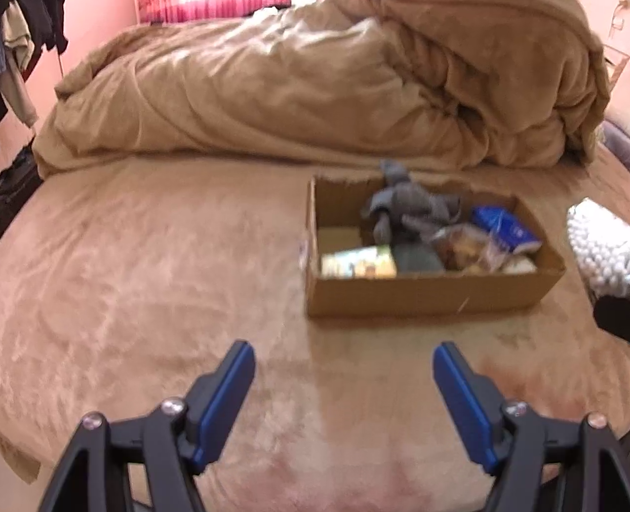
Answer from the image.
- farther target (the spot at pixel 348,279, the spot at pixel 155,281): spot at pixel 155,281
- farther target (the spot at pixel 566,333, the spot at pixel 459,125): spot at pixel 459,125
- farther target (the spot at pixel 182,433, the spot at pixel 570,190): spot at pixel 570,190
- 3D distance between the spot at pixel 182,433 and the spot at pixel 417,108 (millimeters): 477
